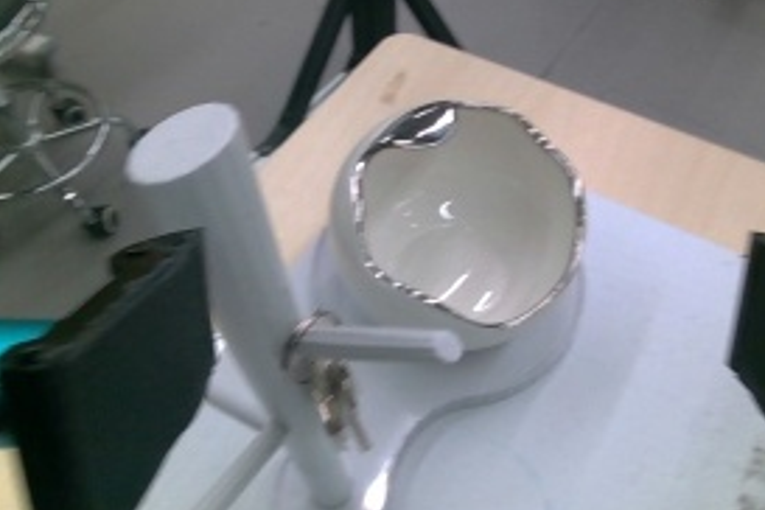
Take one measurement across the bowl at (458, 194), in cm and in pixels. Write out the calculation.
Real size ≈ 13.1 cm
Edges: (334, 186), (577, 255)
Size in the image = √((577 - 334)² + (255 - 186)²) = 253 px
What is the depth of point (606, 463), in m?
0.323
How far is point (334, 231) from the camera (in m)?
0.301
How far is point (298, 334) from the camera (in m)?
0.148
